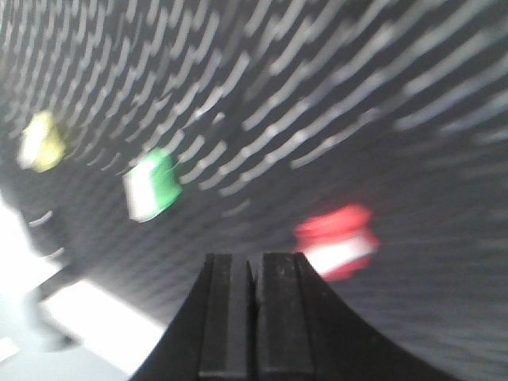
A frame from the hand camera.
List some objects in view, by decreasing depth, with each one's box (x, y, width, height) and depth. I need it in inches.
1. yellow and white object: [17, 111, 48, 61]; 13.2 in
2. green and white object: [123, 148, 59, 74]; 10.6 in

